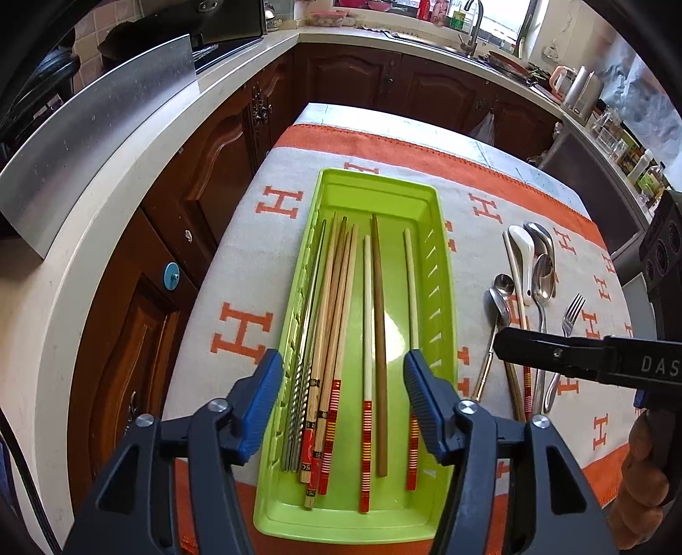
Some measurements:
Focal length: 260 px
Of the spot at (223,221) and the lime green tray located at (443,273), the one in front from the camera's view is the lime green tray located at (443,273).
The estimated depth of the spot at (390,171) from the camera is 0.314 m.
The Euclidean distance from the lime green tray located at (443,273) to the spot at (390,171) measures 0.182 m.
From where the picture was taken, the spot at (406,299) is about 0.227 m away.
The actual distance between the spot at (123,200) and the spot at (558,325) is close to 0.473 m.
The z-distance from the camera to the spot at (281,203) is 0.269 m.
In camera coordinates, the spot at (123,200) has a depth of 0.158 m.
